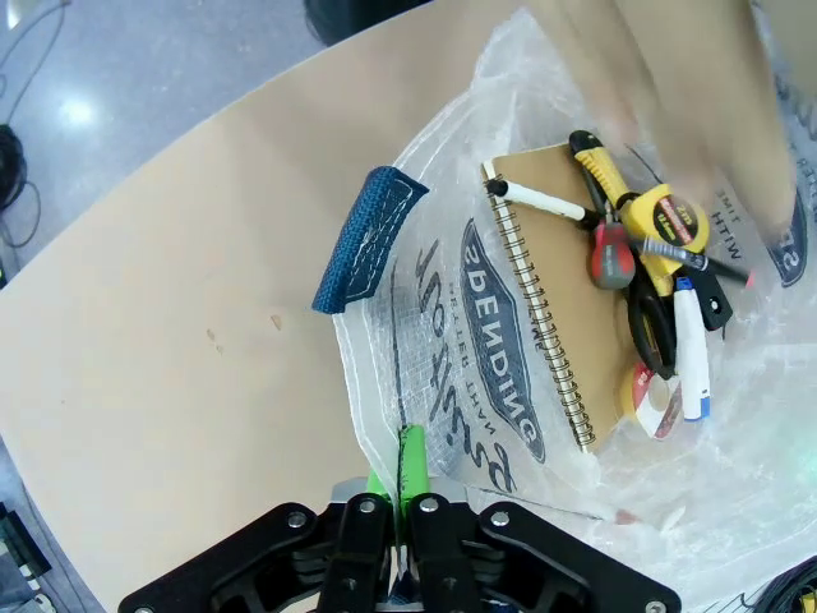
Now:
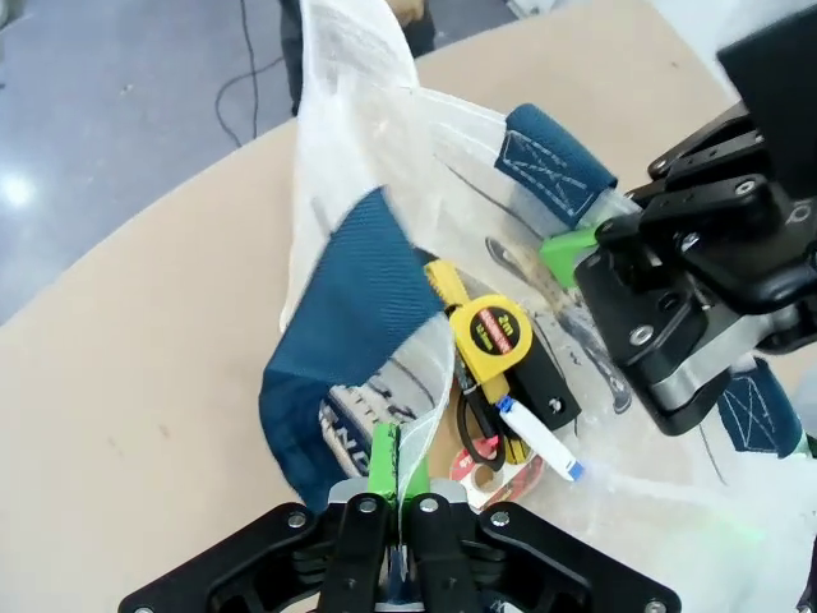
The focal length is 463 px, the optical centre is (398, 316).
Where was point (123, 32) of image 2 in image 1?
out of view
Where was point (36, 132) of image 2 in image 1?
[103, 47]
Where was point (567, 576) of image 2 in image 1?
on the gripper
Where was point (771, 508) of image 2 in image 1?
out of view
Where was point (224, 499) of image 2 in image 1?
[341, 393]
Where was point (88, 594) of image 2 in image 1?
[170, 502]
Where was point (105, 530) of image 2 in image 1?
[198, 428]
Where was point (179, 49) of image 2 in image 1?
out of view
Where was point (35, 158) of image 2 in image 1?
[102, 73]
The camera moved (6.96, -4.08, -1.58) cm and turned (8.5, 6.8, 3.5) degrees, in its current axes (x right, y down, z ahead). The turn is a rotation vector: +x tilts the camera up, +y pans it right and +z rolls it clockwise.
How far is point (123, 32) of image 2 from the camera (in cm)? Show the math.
In image 1: out of view, so can't triangulate
Estimated depth ≈ 137.3 cm
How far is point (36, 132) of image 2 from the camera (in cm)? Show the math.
In image 1: (103, 47)
Lens distortion: too large to triangulate
Estimated depth ≈ 126.2 cm
